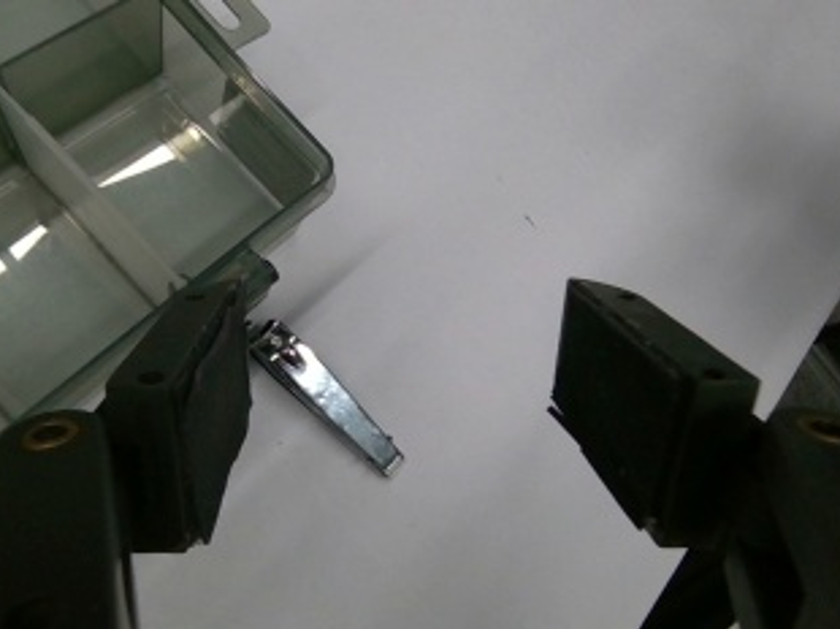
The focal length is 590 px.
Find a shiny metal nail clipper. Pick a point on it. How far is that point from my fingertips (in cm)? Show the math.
Where the fingertips would meet: pixel (421, 336), depth ≈ 11.2 cm
Shiny metal nail clipper: pixel (326, 397), depth ≈ 17.0 cm
Forward = object depth − fingertip depth = 17.0 − 11.2 = 5.8 cm
Right of the fingertips ≈ -2.2 cm
Down from the fingertips ≈ 1.9 cm
Straight-line distance = √(forward² + right² + down²) = √(5.8² + (-2.2)² + 1.9²) = 6.5 cm
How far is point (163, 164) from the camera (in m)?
0.175
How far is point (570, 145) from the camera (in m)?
0.227
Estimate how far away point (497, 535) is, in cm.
18.3
